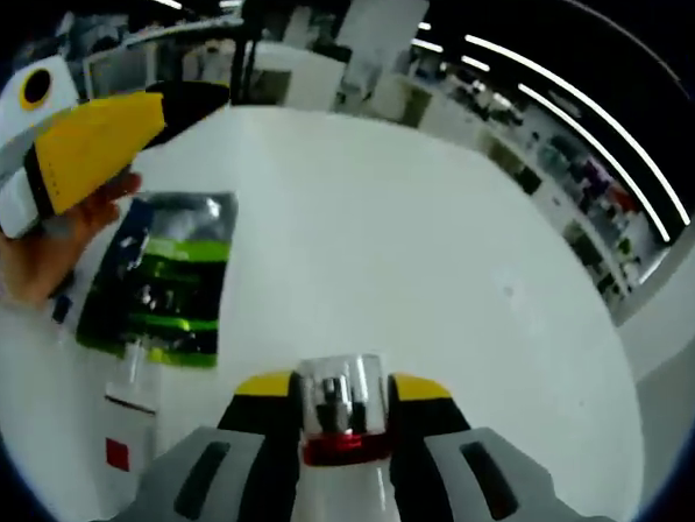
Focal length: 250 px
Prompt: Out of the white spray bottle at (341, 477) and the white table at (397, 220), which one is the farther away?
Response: white table

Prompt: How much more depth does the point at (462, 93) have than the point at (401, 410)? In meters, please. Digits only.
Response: 3.344

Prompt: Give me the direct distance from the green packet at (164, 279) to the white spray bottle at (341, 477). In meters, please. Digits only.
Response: 0.175

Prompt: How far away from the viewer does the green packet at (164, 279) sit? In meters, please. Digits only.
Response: 0.142

